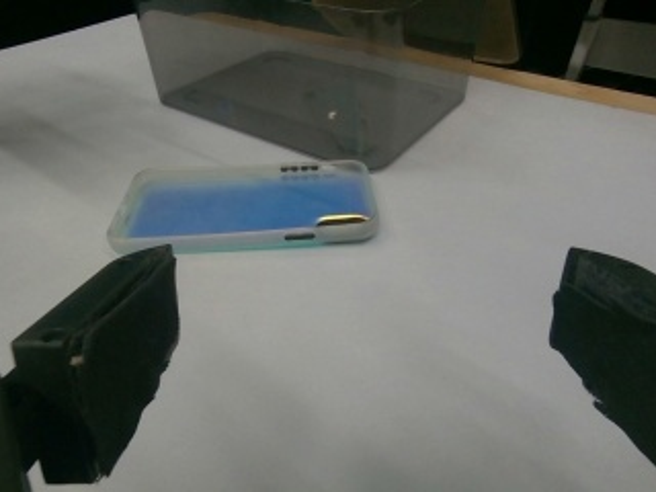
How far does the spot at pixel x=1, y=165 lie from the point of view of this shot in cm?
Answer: 30.8 cm.
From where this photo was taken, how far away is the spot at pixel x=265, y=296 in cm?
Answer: 21.4 cm.
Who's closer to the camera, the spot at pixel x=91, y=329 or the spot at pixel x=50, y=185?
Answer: The spot at pixel x=91, y=329.
